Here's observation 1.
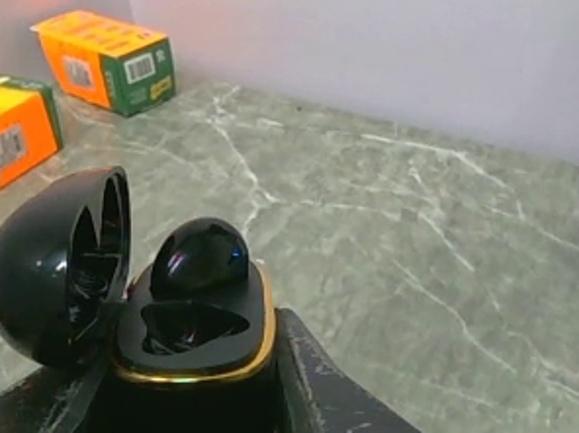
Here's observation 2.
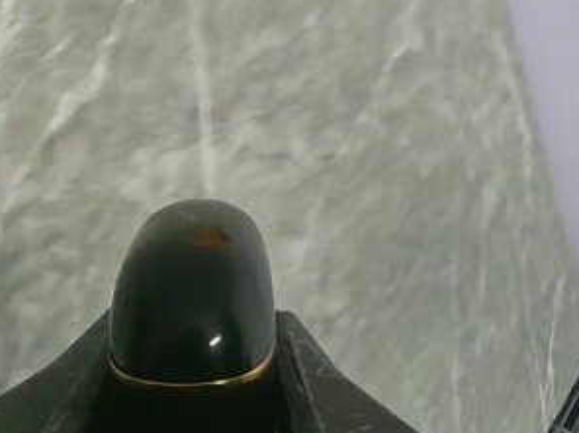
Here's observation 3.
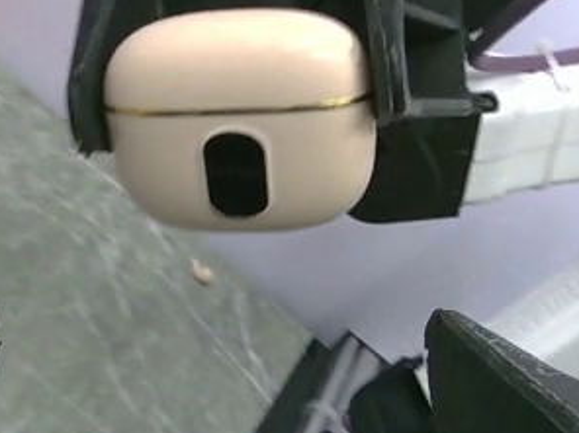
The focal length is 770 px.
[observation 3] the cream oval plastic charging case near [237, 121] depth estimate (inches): 5.5
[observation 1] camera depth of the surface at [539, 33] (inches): 27.7
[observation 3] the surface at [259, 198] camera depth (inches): 5.8
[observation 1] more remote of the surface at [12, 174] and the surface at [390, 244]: surface at [12, 174]
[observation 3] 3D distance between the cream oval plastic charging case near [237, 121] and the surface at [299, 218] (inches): 0.9
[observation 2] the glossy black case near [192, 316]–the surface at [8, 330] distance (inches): 6.6
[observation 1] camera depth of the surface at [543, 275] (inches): 22.0
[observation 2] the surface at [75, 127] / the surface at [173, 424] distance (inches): 8.0
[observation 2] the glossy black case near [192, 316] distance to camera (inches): 4.4
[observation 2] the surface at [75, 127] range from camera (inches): 11.5
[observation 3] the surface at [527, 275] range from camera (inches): 30.6
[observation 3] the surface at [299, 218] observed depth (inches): 5.9
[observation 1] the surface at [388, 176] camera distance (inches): 26.8
